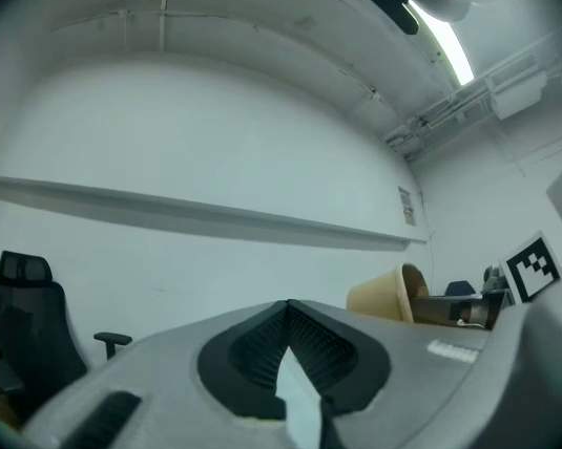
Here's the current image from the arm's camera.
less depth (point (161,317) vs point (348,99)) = point (161,317)
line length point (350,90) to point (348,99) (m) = 0.1
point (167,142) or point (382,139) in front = point (167,142)
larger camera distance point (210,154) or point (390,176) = point (390,176)
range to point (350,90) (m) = 1.4
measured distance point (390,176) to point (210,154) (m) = 2.1
